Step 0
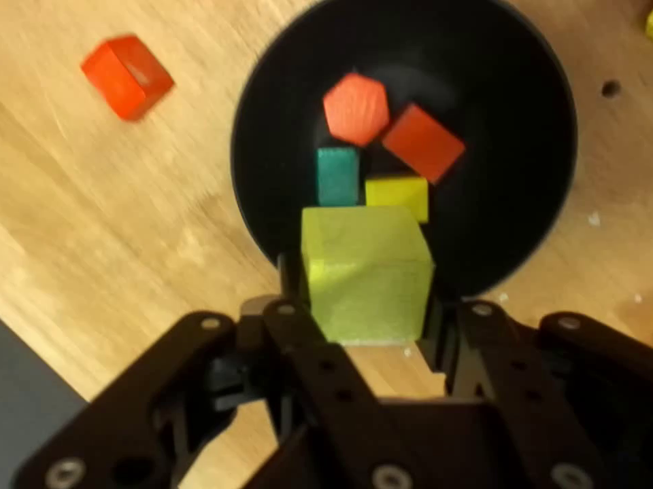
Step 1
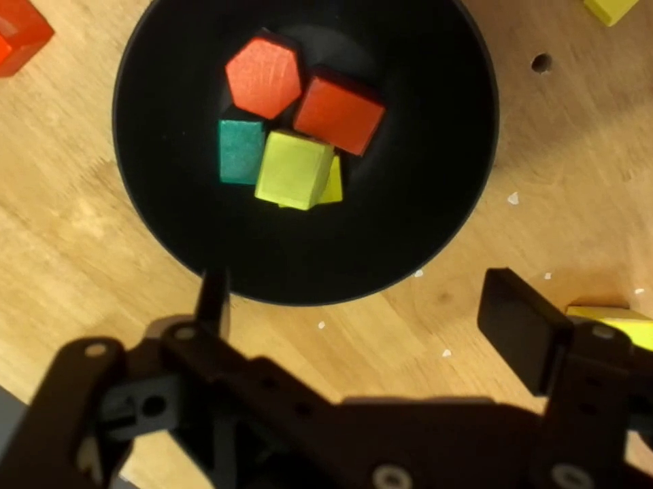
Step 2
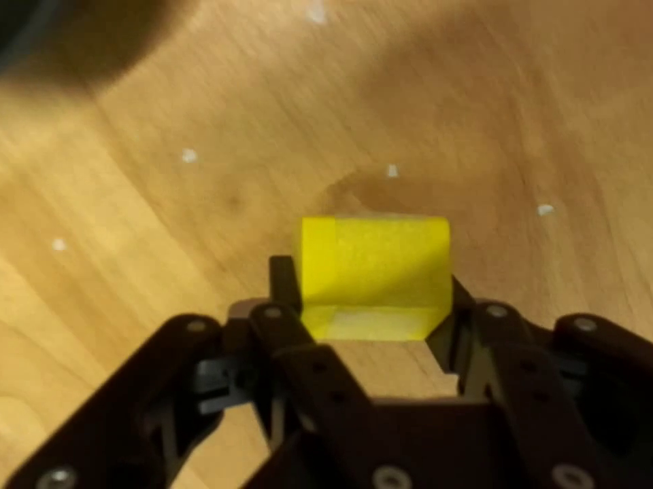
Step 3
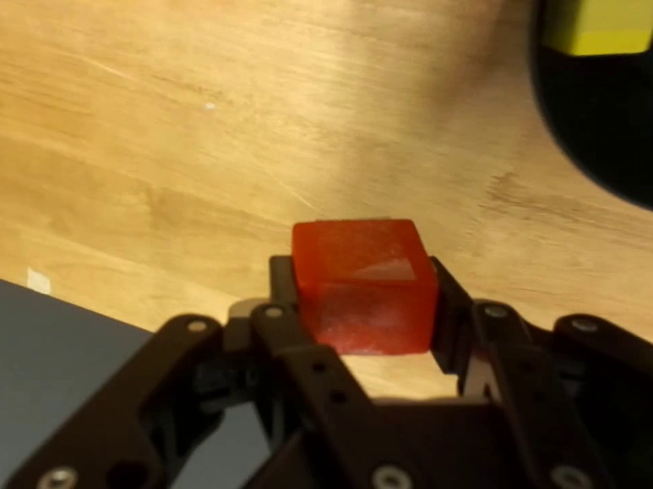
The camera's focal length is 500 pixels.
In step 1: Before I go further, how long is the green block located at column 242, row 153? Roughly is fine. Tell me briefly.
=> Looks like 3 centimetres.
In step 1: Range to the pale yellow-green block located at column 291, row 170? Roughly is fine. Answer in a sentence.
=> It's 25 centimetres away.
